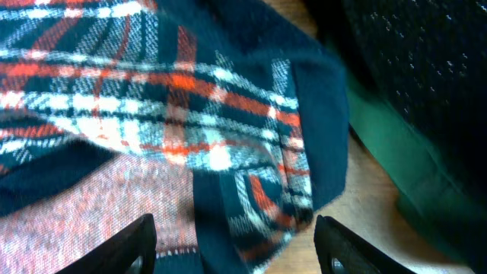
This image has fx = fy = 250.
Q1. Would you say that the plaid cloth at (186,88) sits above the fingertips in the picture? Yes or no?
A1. Yes

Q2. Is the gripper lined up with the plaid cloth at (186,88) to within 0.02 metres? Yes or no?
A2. No

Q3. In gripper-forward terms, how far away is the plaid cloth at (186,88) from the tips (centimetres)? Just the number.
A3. 1.9

